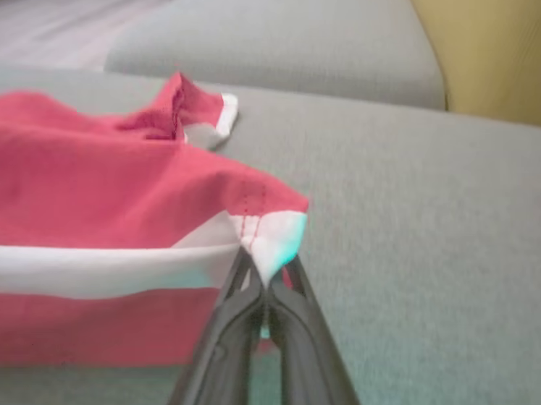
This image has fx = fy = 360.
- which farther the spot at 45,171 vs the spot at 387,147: The spot at 387,147.
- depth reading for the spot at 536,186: 9.9 in.
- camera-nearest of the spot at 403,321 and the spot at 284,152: The spot at 403,321.
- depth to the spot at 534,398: 5.6 in.
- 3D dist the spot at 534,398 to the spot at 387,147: 7.3 in.
